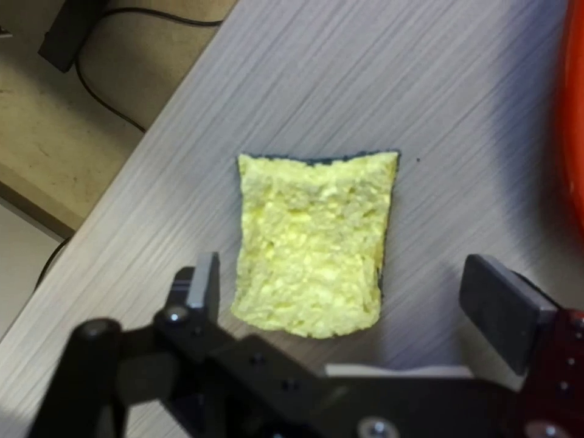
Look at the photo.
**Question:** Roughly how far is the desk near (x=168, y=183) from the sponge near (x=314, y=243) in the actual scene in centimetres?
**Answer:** Around 5.7cm.

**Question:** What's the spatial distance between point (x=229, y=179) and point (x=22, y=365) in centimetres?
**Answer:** Around 13.7cm.

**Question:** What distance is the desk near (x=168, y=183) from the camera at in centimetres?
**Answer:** Around 16.0cm.

